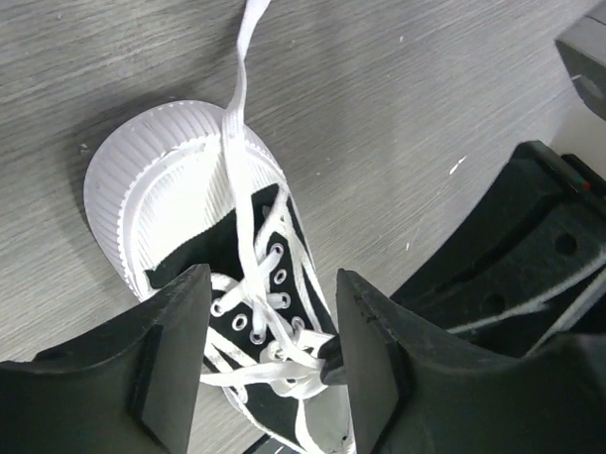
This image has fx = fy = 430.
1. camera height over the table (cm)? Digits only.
18.3
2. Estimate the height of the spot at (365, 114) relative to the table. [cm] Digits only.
0.0
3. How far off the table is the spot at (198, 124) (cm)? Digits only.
3.2
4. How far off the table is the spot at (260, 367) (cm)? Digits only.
6.7
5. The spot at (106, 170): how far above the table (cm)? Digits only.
2.5
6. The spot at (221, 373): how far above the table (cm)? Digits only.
5.6
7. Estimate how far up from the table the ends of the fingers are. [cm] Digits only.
8.9
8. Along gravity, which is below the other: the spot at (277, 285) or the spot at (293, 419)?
spot at (277, 285)
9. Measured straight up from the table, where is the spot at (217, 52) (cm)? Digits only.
0.0
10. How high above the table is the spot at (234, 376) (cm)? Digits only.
6.1
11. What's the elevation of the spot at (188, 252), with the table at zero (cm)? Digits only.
4.0
